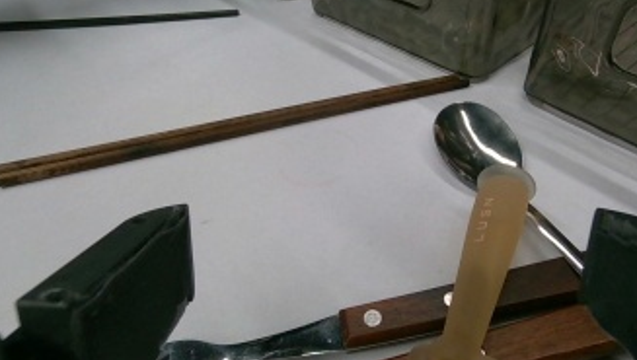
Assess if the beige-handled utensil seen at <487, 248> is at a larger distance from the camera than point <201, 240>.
Nope.
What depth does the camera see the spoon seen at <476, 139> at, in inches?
7 in.
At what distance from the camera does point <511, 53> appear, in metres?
0.22 m.
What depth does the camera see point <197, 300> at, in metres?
0.16 m.
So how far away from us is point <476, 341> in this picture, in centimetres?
11 cm.
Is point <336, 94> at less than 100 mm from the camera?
Nope.
